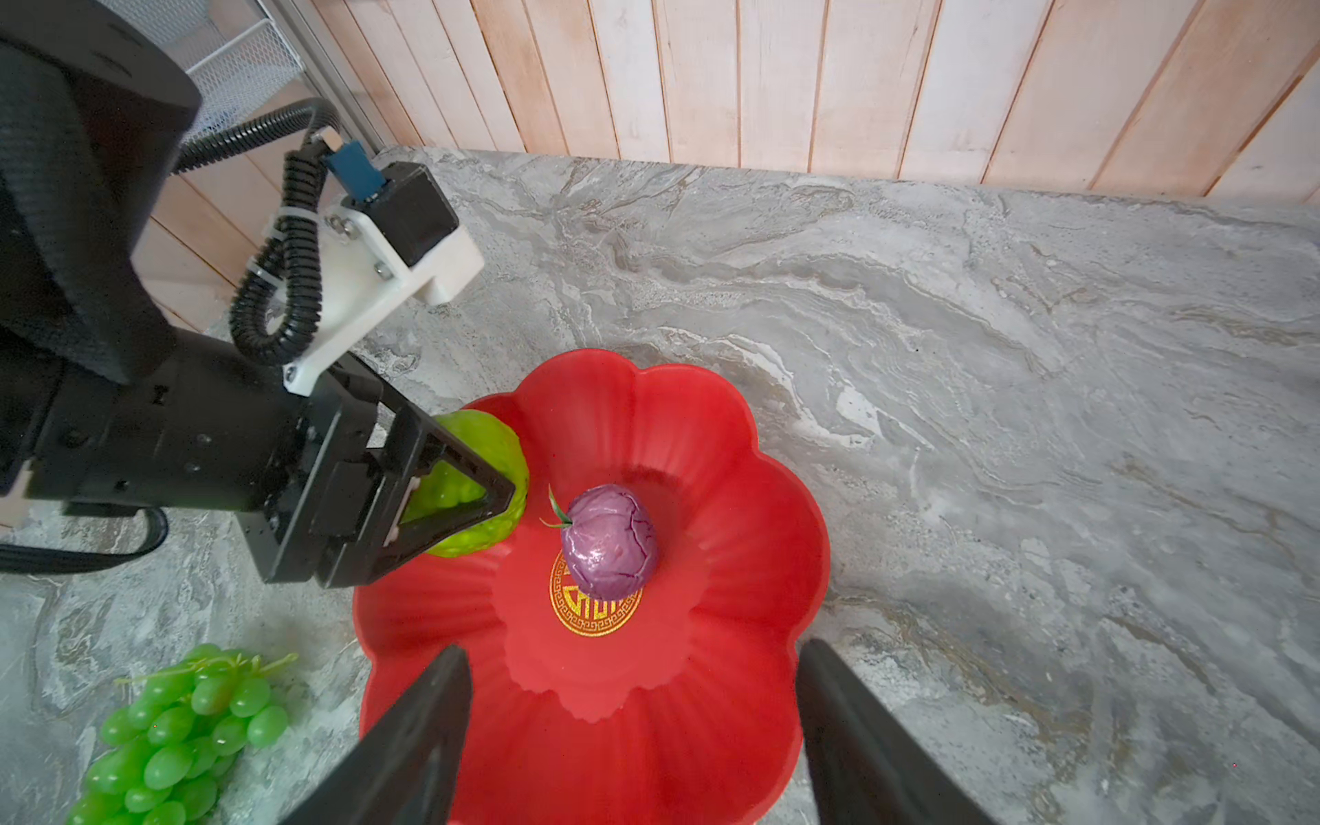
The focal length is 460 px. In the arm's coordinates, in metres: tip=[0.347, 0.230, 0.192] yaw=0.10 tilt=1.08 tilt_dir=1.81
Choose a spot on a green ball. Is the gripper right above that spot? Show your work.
Green ball: pixel (485, 435)
Spot straight below the gripper: (707, 708)
Offset right in the picture ≈ -0.093 m
Offset up in the picture ≈ 0.112 m
Picture right, in the arm's axes = (cos(yaw), sin(yaw)) = (cos(0.10), sin(0.10)) = (0.995, 0.100)
Picture up, in the arm's axes = (-sin(yaw), cos(yaw)) = (-0.100, 0.995)
Move = offset right × picture right + offset up × picture up = -0.093 × (0.995, 0.100) + 0.112 × (-0.100, 0.995) = (-0.104, 0.102) m
Target = tip + move = (0.347, 0.230) + (-0.104, 0.102) = (0.243, 0.332) m
Length of the move = √((-0.104)² + 0.102²) = 0.146 m
Lined up (within 0.02 m)? 0.146 ≥ 0.02, so no
